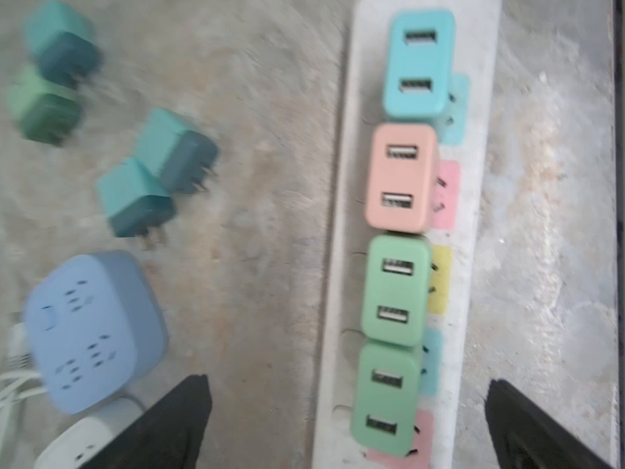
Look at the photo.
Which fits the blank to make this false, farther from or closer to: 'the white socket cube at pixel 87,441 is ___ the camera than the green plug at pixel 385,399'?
Closer to.
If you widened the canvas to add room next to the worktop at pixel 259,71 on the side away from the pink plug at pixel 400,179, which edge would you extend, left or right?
Left.
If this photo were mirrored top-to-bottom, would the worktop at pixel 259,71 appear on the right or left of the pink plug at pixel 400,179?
Left.
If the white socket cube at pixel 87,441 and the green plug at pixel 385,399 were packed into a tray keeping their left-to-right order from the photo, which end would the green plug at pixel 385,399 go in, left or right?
Right.
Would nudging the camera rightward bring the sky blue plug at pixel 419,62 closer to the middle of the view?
Yes.
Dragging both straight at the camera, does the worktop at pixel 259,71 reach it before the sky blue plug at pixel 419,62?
No.
